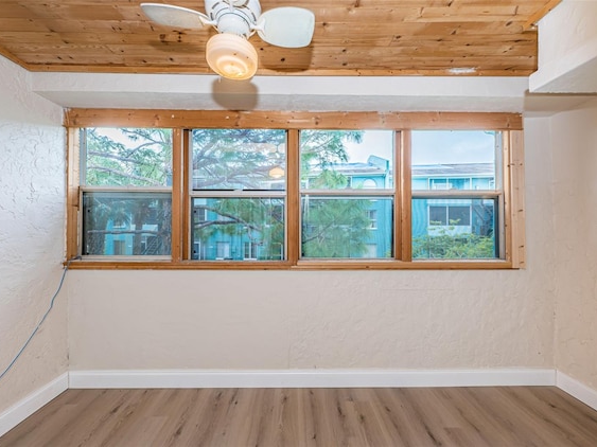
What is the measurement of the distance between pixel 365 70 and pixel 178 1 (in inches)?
50.7

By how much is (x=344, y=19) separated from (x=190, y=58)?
1.07 m

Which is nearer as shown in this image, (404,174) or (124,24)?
(124,24)

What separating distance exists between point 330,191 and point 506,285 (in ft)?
5.56

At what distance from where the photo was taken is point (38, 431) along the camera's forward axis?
1914mm

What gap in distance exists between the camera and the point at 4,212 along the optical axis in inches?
75.7

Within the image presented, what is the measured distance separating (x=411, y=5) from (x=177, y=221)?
2205 millimetres

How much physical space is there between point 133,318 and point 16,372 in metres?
0.74

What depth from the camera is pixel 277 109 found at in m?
2.45

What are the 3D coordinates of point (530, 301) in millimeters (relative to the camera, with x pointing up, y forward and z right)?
(-661, 2487, 1968)

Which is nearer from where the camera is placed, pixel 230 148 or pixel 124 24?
pixel 124 24

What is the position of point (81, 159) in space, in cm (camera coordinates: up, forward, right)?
(56, 257, -191)

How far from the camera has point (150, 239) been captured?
259 centimetres

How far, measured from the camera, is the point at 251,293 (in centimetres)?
247

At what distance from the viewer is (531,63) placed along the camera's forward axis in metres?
2.08

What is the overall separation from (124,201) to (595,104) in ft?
12.6

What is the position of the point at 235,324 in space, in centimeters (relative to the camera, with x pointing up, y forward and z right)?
(-85, 245, -52)

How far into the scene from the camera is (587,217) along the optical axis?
7.37 ft

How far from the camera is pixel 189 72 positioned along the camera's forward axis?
216 cm

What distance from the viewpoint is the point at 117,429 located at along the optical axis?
193cm

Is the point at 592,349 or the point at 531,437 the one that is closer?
the point at 531,437
